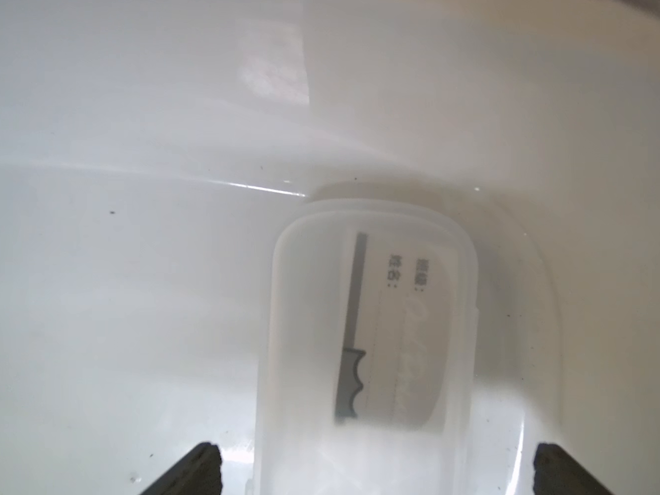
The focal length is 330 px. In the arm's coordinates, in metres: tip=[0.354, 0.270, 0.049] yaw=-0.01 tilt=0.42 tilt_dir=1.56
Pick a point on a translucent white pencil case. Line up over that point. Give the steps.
Translucent white pencil case: pixel (365, 384)
Going straight down, the gripper lands at: (367, 417)
Offset right in the picture ≈ 0.000 m
Offset up in the picture ≈ 0.012 m
Picture right, in the arm's axes = (cos(yaw), sin(yaw)) = (cos(-0.01), sin(-0.01)) = (1.000, -0.010)
Picture up, in the arm's axes = (-sin(yaw), cos(yaw)) = (0.010, 1.000)
Move = offset right × picture right + offset up × picture up = 0.000 × (1.000, -0.010) + 0.012 × (0.010, 1.000) = (0.000, 0.012) m
Target = tip + move = (0.354, 0.270) + (0.000, 0.012) = (0.354, 0.282) m
Length of the move = √(0.000² + 0.012²) = 0.012 m
Lined up before the move (within 0.02 m)? 0.012 < 0.02, so yes
